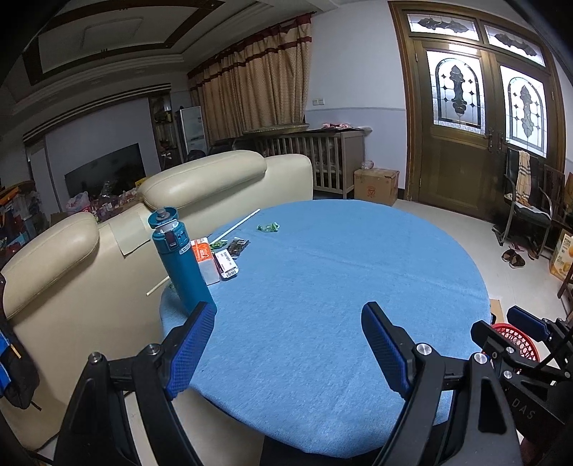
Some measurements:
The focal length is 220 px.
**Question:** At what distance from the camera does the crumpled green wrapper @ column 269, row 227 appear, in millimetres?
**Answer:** Around 726 mm.

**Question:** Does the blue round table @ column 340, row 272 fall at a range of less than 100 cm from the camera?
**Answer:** yes

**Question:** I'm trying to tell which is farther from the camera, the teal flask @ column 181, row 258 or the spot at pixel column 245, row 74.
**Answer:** the spot at pixel column 245, row 74

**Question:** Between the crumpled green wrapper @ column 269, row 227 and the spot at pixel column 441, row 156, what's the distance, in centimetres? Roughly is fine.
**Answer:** Somewhere around 239 cm.

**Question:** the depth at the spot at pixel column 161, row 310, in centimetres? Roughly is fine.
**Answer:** Maybe 44 cm.

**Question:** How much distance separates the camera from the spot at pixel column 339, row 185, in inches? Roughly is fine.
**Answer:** Somewhere near 88 in.

